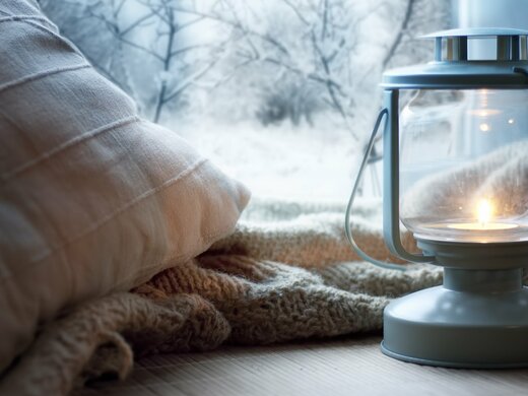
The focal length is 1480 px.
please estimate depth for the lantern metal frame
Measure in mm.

974 mm

